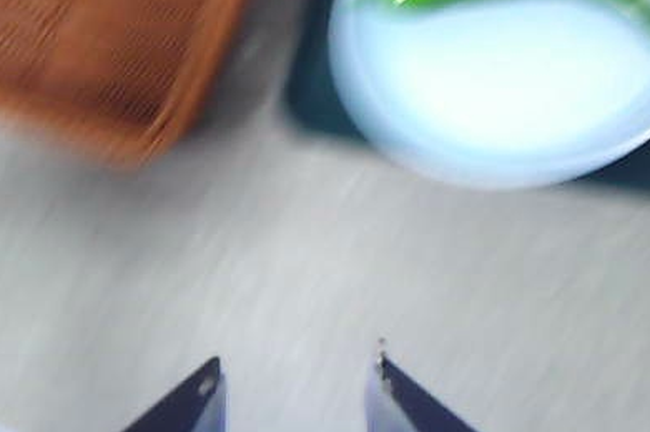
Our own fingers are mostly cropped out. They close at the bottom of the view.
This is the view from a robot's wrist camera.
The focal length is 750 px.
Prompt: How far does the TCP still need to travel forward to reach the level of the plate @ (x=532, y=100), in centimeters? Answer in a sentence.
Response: For the fingertips to be even with the plate @ (x=532, y=100), the arm must advance 29 cm.

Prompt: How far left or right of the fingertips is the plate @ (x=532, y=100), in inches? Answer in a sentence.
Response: The lateral move that lines the hand up with the plate @ (x=532, y=100) is 5 in to the right.

